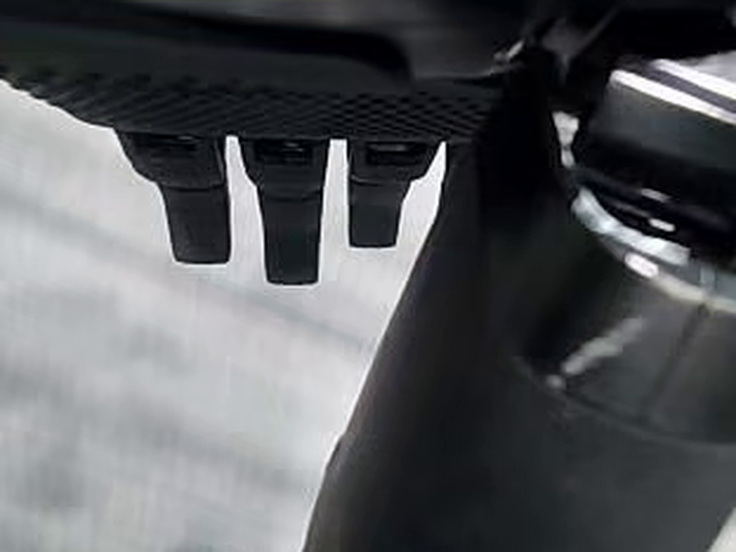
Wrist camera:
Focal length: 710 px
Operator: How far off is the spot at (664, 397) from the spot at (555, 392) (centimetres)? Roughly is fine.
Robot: 1
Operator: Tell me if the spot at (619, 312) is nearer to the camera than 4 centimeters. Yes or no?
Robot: no
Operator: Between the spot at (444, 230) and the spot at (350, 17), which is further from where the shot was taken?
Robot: spot at (444, 230)
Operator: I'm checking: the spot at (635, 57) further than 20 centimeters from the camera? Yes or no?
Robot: no
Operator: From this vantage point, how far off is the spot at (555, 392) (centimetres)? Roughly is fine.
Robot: 7
